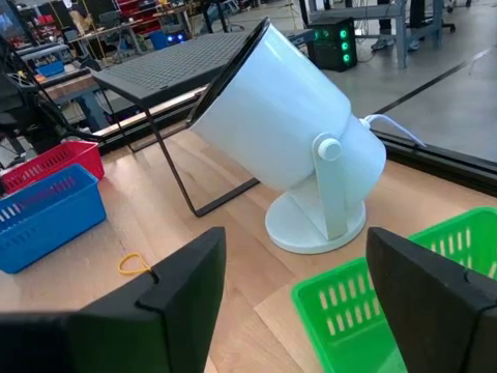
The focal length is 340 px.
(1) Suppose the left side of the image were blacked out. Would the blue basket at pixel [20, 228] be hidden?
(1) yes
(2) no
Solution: (1) yes
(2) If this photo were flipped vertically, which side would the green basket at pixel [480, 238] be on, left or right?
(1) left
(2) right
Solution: (2) right
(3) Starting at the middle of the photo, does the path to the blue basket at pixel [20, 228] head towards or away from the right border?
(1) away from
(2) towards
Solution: (1) away from
